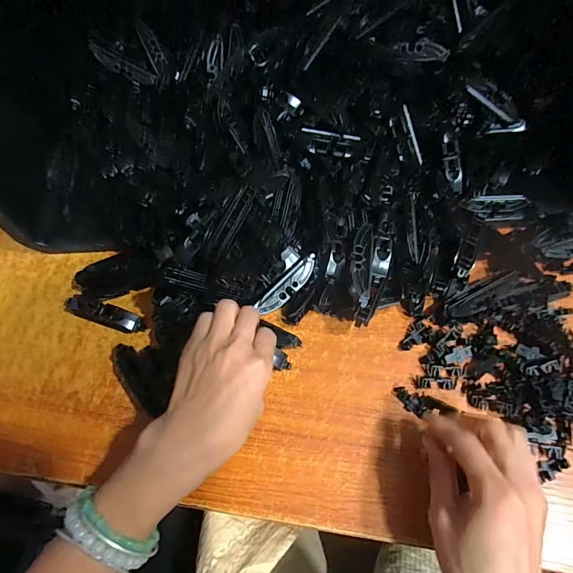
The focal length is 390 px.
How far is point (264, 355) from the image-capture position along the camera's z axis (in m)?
0.280

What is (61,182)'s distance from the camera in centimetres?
41.8

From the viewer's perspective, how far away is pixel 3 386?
13.73 inches

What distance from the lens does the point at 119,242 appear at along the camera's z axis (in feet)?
1.340

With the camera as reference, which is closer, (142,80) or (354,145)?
(354,145)

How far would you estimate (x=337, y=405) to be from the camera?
335mm

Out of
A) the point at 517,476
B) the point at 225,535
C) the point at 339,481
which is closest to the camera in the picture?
the point at 517,476

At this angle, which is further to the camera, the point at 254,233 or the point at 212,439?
the point at 254,233

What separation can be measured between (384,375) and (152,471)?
205mm

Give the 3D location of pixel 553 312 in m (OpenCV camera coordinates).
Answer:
(0.242, 0.024, 0.349)

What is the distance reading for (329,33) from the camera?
1.301ft

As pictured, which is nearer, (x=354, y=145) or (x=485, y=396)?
(x=485, y=396)

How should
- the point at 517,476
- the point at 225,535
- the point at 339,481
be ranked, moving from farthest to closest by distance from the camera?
the point at 225,535
the point at 339,481
the point at 517,476

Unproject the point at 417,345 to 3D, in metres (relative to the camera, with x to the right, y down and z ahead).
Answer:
(0.122, 0.055, 0.359)

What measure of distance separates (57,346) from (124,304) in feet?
0.232

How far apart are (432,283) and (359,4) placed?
29.3 cm

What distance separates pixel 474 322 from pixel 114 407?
1.114 ft

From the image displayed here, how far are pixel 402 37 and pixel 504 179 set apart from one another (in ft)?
0.615

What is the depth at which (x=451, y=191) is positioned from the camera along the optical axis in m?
0.390

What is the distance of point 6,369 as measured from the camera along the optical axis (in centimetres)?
35.5

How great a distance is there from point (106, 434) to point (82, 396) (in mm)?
43

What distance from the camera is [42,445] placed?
12.81 inches

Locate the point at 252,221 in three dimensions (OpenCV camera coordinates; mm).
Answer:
(-32, -59, 353)
